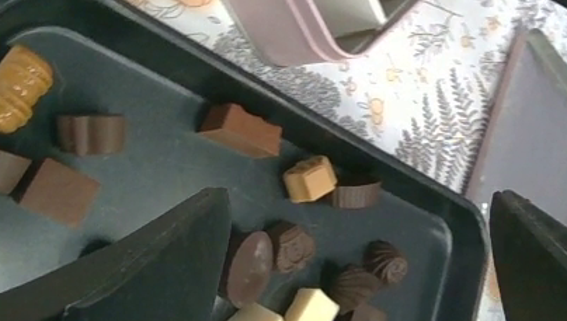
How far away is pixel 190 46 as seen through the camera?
26.7cm

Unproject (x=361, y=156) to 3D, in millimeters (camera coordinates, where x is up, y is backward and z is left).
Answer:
(3, -340, -45)

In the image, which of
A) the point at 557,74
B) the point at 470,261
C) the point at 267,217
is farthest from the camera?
the point at 557,74

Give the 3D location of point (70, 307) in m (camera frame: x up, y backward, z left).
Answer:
(-0.018, -0.081, 0.026)

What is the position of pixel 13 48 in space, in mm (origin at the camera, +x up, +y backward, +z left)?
(41, -231, 97)

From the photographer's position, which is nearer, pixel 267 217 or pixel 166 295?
pixel 166 295

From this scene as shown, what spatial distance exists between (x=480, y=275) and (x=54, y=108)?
0.965 ft

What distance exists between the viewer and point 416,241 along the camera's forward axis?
402 mm

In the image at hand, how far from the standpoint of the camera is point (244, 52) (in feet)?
1.028

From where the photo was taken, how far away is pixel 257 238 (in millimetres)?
303

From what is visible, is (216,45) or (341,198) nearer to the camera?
(216,45)

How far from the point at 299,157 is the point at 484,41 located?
0.203 metres

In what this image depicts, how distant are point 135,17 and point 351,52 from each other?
0.334ft

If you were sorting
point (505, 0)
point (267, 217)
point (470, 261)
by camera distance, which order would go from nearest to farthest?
point (267, 217)
point (470, 261)
point (505, 0)

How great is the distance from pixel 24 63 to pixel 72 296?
0.169 m

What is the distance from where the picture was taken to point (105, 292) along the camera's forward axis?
0.088 meters

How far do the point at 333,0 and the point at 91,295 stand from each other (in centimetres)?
24.1

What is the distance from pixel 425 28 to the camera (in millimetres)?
402

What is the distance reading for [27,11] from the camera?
9.38 inches

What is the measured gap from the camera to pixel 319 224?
13.70 inches

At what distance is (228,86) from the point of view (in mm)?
288

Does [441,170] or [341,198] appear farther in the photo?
[441,170]

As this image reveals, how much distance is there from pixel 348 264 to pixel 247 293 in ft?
0.262
